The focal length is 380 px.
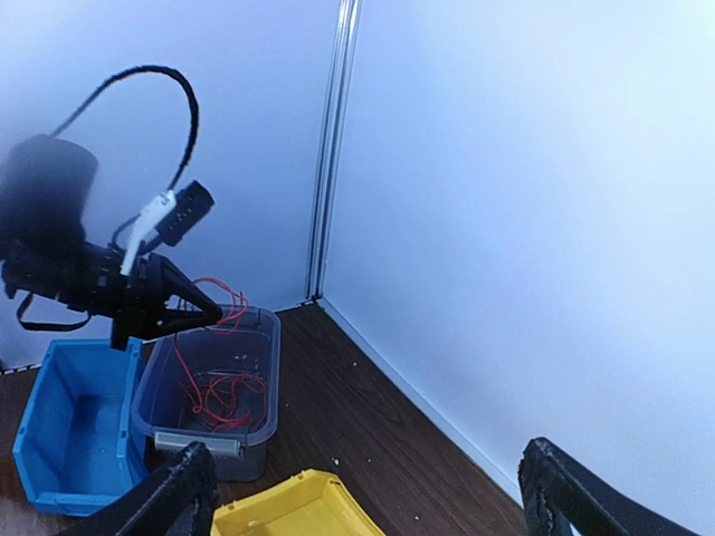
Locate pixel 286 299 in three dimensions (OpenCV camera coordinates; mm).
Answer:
(-177, 79, 865)

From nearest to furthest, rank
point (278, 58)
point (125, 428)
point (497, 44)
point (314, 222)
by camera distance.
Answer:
point (125, 428), point (497, 44), point (278, 58), point (314, 222)

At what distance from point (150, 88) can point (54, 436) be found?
53.0 cm

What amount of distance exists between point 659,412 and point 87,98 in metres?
0.86

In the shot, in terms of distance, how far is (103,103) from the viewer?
0.45m

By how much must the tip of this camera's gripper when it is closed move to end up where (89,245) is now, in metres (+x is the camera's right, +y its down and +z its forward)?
(-0.226, -0.071, 0.163)

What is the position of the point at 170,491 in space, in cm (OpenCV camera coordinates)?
(-4.4, 5.1, 6.8)

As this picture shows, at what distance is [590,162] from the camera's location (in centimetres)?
35.0

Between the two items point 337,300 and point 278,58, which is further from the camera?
point 337,300

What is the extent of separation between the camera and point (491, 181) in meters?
0.47

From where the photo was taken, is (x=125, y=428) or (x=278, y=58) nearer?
(x=125, y=428)

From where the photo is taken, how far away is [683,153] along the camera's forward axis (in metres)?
0.26

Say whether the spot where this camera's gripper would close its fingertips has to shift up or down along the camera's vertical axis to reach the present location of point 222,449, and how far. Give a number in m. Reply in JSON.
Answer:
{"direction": "down", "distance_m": 0.133}

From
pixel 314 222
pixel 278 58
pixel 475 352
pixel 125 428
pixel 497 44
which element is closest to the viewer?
pixel 125 428

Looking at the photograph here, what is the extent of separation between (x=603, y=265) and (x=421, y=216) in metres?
0.29

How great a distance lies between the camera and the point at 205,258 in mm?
692

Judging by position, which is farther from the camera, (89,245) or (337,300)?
(337,300)

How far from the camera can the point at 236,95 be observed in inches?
22.69

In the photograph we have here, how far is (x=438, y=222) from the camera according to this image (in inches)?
21.76

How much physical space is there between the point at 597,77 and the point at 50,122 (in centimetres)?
72.7

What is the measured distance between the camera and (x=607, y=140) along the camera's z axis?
32.8cm

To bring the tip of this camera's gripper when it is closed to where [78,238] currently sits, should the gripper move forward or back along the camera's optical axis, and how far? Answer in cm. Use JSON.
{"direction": "forward", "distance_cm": 14.7}

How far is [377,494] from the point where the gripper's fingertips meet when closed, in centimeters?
43.9

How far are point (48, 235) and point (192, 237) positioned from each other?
0.45 m

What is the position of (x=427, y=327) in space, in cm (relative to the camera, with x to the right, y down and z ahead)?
(10.5, 10.1, 60.8)

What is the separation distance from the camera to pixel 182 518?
0.07m

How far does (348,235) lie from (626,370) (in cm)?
55.1
